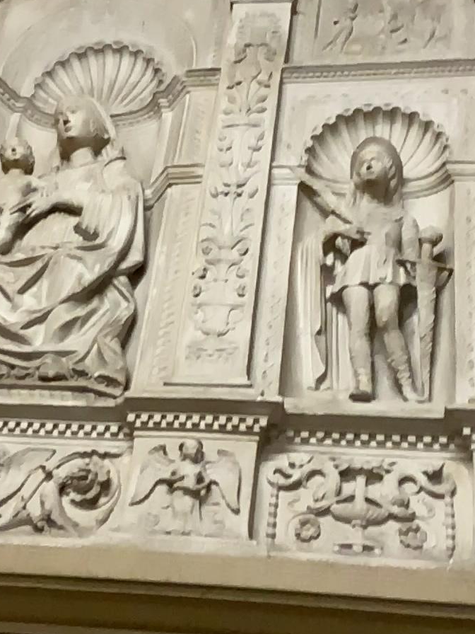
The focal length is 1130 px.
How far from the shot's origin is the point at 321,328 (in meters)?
2.16

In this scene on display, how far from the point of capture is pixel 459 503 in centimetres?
184

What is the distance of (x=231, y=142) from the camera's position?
7.95 feet

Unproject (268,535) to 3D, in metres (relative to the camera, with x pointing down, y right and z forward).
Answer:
(0.35, 0.05, 1.85)

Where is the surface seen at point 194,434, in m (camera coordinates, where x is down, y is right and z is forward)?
(0.21, -0.08, 1.99)

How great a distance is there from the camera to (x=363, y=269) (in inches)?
87.0

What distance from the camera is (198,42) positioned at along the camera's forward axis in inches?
106

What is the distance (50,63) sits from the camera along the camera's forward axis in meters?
2.73

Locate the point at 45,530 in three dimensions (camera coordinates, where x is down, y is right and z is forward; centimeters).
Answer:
(36, -33, 192)

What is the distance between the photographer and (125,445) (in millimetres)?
1996

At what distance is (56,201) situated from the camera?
241 cm

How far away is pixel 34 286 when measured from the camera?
7.43 feet

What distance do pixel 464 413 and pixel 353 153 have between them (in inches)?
27.9
